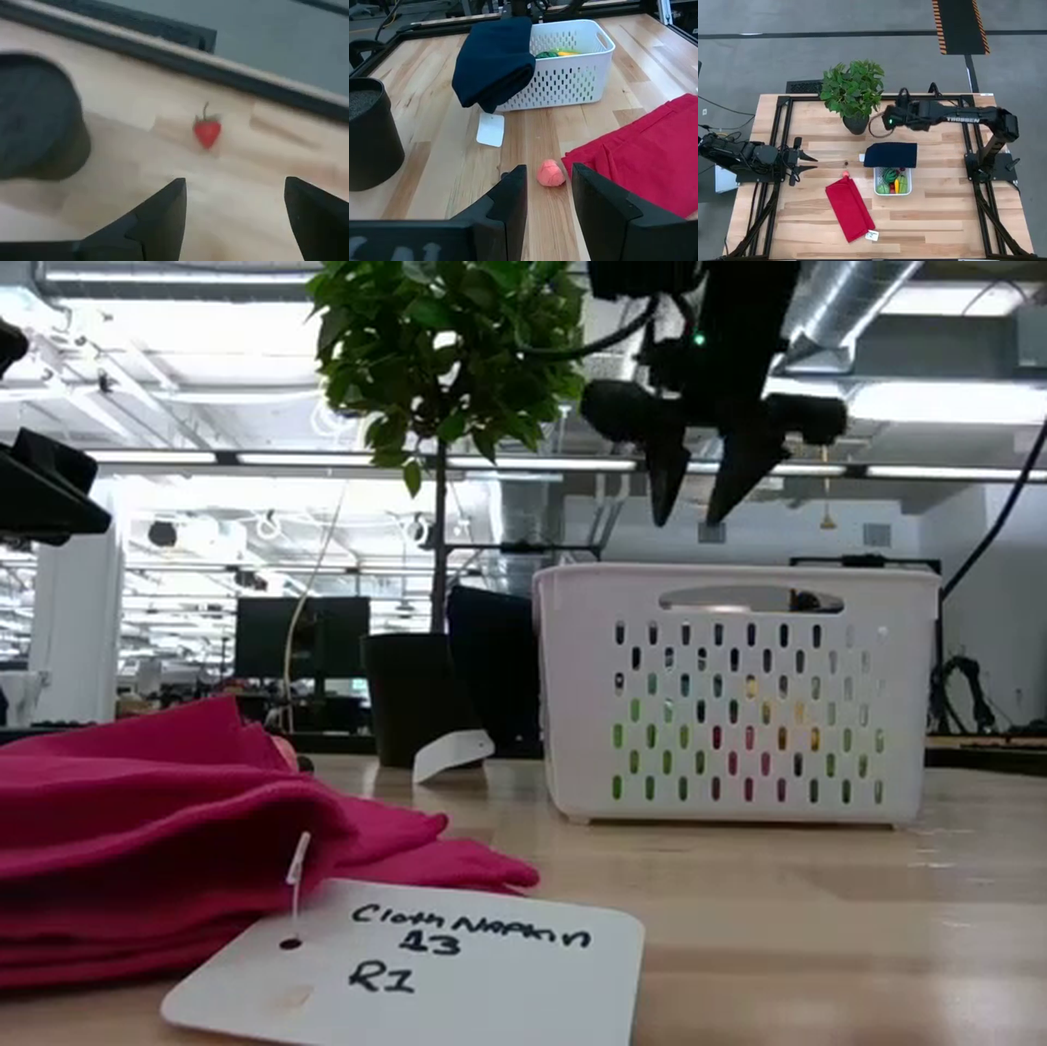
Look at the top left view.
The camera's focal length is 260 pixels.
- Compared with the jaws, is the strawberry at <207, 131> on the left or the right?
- It's left for the strawberry at <207, 131>.
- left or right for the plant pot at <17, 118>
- My answer: left.
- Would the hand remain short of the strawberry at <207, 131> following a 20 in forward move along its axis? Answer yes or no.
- No
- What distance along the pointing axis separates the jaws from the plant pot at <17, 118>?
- 11.9 cm forward.
